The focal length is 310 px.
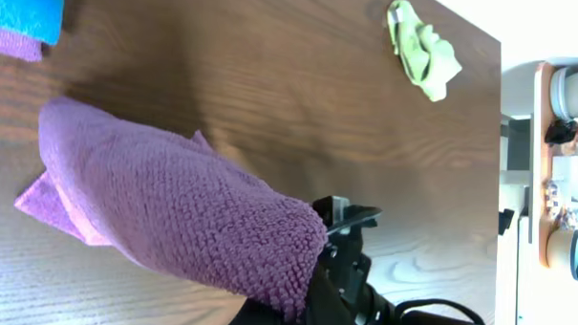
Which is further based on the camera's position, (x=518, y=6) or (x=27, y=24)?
(x=518, y=6)

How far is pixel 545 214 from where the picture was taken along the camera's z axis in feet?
3.348

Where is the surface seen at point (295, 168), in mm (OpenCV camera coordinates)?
(9, 9, 434)

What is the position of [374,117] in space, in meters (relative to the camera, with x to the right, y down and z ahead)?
(0.148, -0.078, 0.532)

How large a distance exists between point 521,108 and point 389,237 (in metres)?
1.047

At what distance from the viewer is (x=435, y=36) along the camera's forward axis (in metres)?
0.587

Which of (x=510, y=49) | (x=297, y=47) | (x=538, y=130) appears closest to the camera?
(x=297, y=47)

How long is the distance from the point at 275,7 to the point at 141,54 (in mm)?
190

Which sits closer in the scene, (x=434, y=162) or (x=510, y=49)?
(x=434, y=162)

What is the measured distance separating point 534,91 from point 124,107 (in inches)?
48.44

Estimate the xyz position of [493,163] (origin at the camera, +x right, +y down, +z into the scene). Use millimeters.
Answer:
(541, 4, 811)

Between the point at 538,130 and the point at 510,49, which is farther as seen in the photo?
the point at 538,130

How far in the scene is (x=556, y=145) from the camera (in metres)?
1.063

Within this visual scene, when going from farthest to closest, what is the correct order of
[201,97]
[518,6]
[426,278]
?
[518,6] → [426,278] → [201,97]

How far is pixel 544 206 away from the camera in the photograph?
1.018 m

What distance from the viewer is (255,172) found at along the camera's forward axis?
39.8cm

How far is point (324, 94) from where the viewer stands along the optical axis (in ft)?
1.523

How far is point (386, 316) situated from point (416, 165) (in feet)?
1.244

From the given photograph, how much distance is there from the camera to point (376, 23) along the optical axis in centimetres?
53.4

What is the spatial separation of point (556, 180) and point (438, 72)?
0.816 metres

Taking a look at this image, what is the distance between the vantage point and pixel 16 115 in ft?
0.860

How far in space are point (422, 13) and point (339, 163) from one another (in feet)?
1.248

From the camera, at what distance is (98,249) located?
0.298 meters
